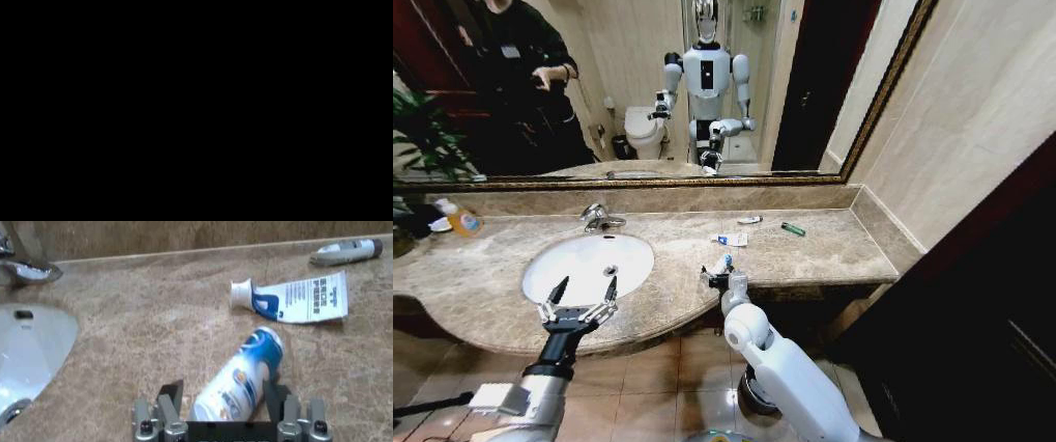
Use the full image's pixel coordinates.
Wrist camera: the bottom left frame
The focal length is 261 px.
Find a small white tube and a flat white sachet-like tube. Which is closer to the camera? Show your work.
Small white tube: at (347, 253), depth ~ 39.9 cm
Flat white sachet-like tube: at (292, 299), depth ~ 34.1 cm
Depths: 34.1 < 39.9
Answer: flat white sachet-like tube
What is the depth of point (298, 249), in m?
0.472
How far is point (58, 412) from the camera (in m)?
0.274
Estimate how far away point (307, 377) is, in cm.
26.3
